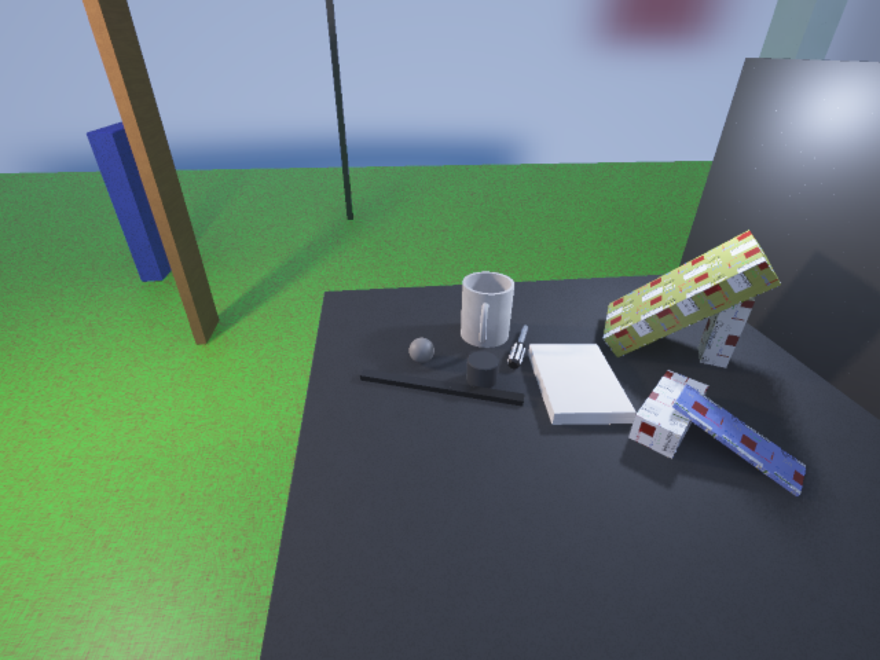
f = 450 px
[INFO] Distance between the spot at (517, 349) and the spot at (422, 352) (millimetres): 152 mm
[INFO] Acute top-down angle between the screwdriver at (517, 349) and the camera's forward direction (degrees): 18 deg
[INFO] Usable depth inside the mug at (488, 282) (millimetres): 98 mm
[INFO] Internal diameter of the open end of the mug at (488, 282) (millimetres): 75 mm
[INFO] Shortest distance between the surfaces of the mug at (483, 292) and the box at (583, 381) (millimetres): 49 mm
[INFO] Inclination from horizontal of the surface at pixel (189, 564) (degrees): 0 deg
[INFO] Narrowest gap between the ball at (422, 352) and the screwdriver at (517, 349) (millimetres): 115 mm
